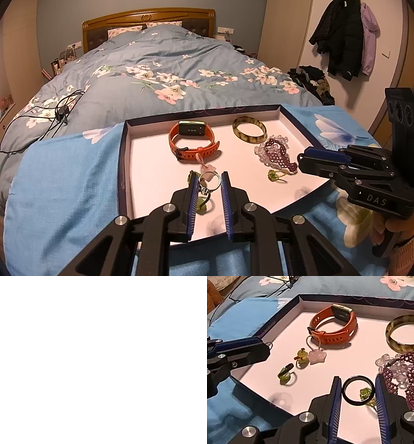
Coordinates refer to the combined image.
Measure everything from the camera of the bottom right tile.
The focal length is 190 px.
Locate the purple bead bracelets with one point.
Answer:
[413, 370]

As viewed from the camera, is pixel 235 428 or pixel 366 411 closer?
pixel 366 411

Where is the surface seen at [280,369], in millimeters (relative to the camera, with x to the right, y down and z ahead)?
(-41, 12, 254)

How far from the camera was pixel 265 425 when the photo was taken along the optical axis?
0.202m

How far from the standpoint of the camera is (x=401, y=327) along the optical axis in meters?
0.220

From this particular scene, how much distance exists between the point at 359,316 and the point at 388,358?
101mm

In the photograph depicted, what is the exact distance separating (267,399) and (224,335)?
0.237 m

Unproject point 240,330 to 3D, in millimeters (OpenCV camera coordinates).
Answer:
(-145, -55, 371)

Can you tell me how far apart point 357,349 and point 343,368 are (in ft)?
0.103

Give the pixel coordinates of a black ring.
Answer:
(357,389)

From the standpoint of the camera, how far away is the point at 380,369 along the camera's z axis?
18.2cm

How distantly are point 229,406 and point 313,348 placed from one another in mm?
144

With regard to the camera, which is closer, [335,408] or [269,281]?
[335,408]

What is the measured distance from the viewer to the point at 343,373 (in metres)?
0.210

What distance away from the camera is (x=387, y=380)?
169 millimetres

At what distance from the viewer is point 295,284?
0.582 metres

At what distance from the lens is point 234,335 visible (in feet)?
1.204

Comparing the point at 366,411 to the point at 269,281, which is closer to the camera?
the point at 366,411

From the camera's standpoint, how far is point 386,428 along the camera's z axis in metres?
0.075
